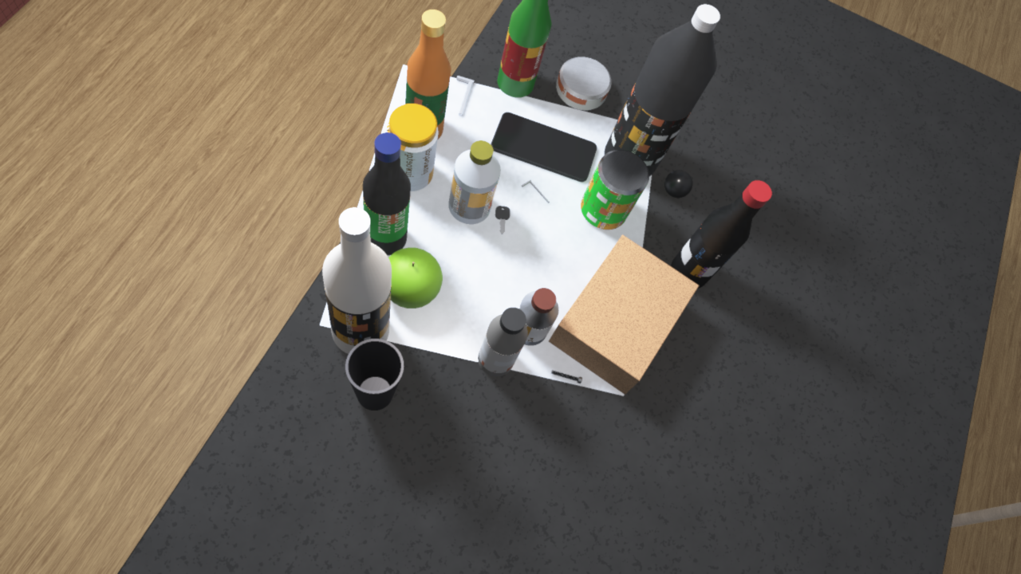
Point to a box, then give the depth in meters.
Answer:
(624, 315), 1.014 meters

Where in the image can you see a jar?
(415, 142)

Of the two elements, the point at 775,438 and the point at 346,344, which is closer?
the point at 346,344

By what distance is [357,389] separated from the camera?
873mm

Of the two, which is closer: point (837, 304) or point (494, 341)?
point (494, 341)

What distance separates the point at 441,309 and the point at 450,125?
30.8 centimetres

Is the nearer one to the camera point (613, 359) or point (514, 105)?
point (613, 359)

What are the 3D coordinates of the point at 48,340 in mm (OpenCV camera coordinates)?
(-1084, 124, 1783)

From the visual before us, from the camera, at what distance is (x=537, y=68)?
45.94 inches

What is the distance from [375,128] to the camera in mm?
2163

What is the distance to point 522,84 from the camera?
118.5 cm

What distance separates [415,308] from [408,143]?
21.8cm

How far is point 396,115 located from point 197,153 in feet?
4.09

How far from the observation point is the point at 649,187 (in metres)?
1.19

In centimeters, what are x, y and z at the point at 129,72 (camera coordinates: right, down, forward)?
(-105.8, -59.7, 211.1)

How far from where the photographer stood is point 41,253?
186.5cm

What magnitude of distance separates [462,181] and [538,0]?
0.901ft

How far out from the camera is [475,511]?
946 millimetres

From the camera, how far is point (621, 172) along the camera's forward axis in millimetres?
1054
